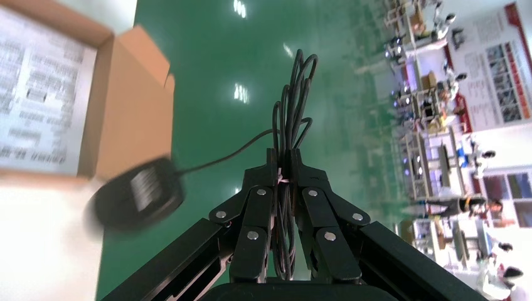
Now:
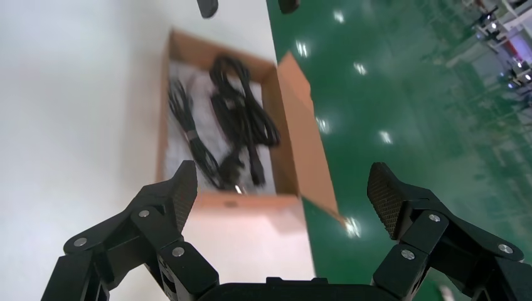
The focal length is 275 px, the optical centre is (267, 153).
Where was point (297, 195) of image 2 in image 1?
[91, 177]
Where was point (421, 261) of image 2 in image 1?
on the gripper
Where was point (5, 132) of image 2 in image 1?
out of view
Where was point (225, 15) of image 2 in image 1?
out of view
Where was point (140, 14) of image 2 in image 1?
out of view
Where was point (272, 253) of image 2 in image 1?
[51, 230]
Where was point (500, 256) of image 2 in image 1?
on the gripper
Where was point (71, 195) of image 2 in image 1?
out of view
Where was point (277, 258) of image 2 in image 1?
[56, 234]
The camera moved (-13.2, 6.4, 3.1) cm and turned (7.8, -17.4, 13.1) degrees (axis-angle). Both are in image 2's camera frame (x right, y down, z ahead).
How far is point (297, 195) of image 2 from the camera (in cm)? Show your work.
Match in image 1: (91, 177)
Lens distortion: small
With the camera's turn undone = (91, 177) rotated by (-7.8, 17.4, -13.1) degrees = (201, 237)
Shift in x = 201 - 297 = -96 px
Pixels from centre = 201 - 267 = -66 px
Depth = (focal length * move right - pixels from centre * move ahead) / shift = (275 * (-13.2) - (-66) * 3.1) / (-96) = (-3630 - (-204.6)) / (-96) = -3425.4 / (-96) = 35.7 cm
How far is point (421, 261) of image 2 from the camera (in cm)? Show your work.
Match in image 1: it moves with the camera, so can't triangulate
Depth: about 7.9 cm
